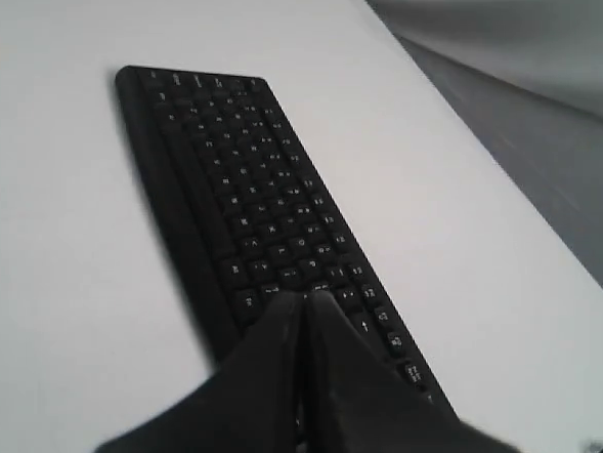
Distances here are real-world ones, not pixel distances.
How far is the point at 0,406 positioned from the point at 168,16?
0.396 m

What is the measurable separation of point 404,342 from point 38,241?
0.793ft

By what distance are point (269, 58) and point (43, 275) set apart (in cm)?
35.2

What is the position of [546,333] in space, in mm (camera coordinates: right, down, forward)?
(225, 98, 475)

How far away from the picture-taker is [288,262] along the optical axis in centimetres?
34.8

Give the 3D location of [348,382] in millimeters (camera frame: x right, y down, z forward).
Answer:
(7, 23, 76)

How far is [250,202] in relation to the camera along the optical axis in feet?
1.207

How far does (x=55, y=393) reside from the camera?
254mm

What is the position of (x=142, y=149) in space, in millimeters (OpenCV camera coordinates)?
(-115, -56, 363)

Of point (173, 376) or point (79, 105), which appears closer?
point (173, 376)

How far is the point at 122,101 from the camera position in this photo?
1.270ft

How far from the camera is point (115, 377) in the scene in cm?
27.2

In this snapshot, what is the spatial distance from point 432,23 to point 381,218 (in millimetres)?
411

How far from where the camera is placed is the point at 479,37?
0.700 metres

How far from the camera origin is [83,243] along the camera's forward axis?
31.0 centimetres

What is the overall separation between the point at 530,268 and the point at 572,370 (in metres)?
0.111

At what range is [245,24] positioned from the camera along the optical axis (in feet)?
1.860

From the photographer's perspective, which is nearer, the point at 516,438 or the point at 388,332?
the point at 388,332

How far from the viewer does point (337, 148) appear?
0.504 metres

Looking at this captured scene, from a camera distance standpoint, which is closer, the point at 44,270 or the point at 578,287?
the point at 44,270

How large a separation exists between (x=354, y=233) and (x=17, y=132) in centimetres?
26.6

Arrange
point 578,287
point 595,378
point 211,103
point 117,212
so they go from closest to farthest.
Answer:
1. point 117,212
2. point 211,103
3. point 595,378
4. point 578,287

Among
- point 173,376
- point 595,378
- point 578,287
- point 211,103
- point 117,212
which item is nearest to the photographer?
point 173,376
